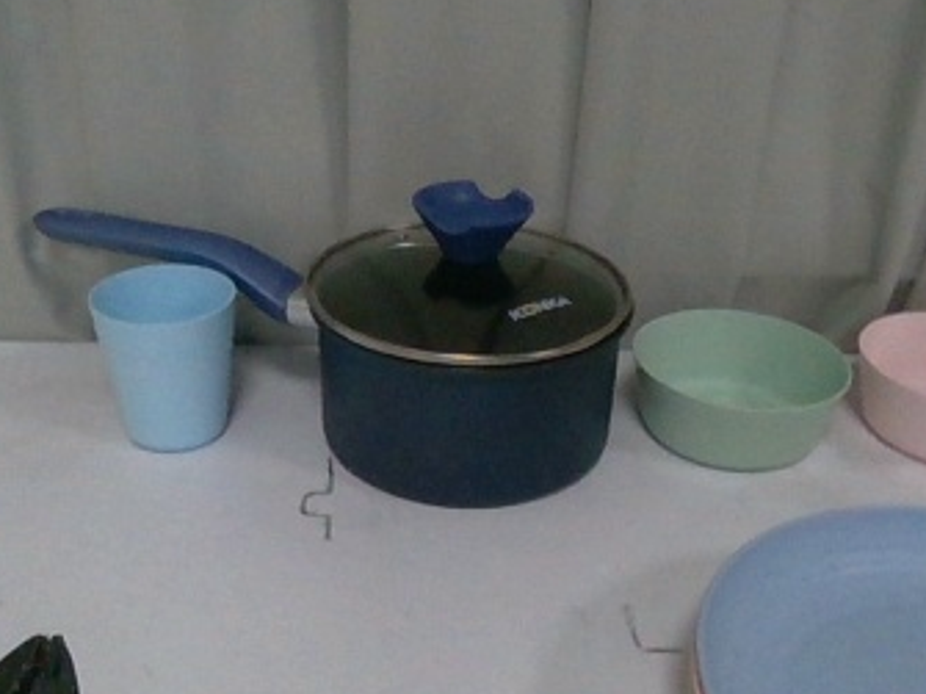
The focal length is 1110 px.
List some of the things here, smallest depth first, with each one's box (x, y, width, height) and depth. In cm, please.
1. dark blue saucepan: [33, 182, 600, 324], 51.0 cm
2. light blue cup: [88, 263, 150, 190], 55.6 cm
3. green bowl: [633, 310, 218, 160], 65.4 cm

